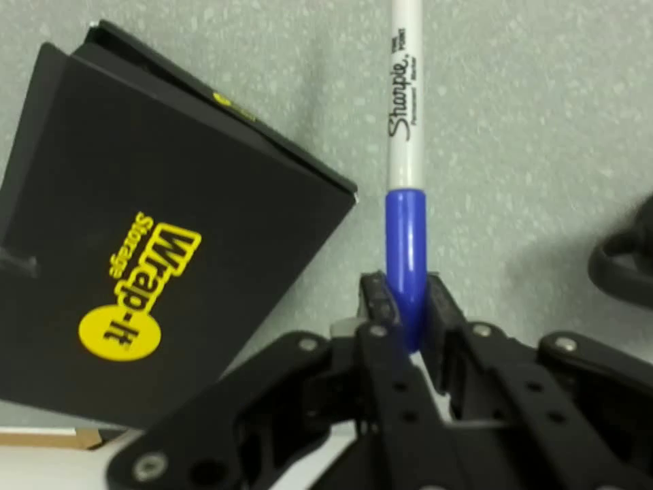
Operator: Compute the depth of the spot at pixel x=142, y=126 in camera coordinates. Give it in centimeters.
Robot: I'd say 23.6 centimeters.
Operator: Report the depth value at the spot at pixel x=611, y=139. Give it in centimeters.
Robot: It's about 26.7 centimeters away.
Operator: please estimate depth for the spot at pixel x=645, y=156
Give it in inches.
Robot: It's about 10.6 inches away.
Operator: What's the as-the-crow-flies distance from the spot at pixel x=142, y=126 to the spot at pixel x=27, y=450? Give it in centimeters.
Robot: I get 68.6 centimeters.
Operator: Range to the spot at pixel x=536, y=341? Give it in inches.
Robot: It's about 13.3 inches away.
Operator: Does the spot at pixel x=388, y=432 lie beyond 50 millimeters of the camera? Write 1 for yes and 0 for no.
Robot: 1
